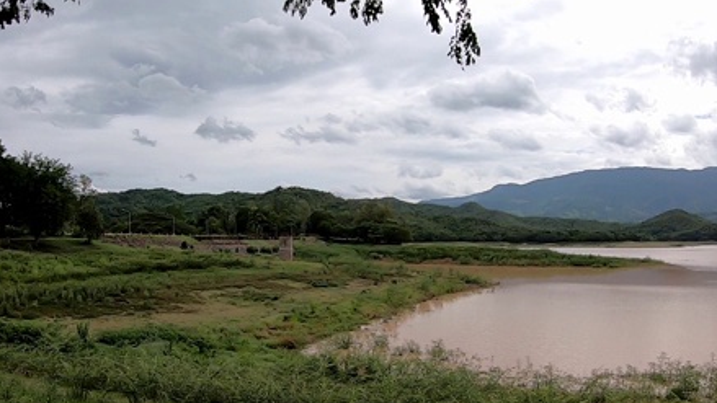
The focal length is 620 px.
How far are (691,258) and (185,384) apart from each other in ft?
240

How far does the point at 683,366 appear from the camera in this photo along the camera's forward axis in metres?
15.5

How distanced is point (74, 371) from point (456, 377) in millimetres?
5967

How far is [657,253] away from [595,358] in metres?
72.0

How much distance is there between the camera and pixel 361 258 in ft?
201

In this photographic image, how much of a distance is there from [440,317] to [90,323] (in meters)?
13.5

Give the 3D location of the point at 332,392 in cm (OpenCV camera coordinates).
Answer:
(-36, 263, 849)

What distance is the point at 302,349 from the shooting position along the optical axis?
17728 mm

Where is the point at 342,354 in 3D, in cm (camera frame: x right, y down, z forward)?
(-45, 413, 1660)

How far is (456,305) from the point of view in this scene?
97.3 feet

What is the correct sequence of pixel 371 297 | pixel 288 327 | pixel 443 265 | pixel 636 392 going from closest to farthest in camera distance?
pixel 636 392
pixel 288 327
pixel 371 297
pixel 443 265

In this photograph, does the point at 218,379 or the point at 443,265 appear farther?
the point at 443,265

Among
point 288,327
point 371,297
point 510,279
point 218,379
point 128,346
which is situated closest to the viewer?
point 218,379

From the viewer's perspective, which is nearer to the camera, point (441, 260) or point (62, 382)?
point (62, 382)

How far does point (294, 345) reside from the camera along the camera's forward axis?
1802 cm

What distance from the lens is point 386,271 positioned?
1781 inches

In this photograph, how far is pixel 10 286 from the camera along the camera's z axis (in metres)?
24.7

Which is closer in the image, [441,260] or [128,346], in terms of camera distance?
[128,346]

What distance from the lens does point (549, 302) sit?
29.6 meters

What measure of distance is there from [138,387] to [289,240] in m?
42.4

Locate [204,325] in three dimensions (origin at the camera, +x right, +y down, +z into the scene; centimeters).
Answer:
(-490, 396, 1953)

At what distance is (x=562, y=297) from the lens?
31.8m

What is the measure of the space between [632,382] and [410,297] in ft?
57.3
